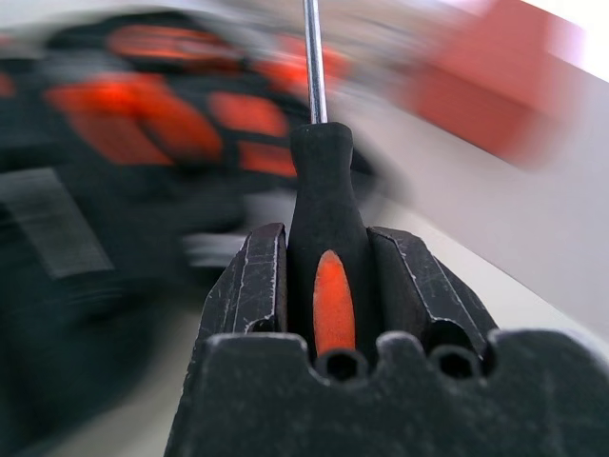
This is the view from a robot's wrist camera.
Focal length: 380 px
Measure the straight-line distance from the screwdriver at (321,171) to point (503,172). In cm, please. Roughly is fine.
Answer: 25 centimeters.
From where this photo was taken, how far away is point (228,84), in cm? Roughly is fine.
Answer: 26 centimeters.
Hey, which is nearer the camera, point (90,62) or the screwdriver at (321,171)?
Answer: The screwdriver at (321,171).
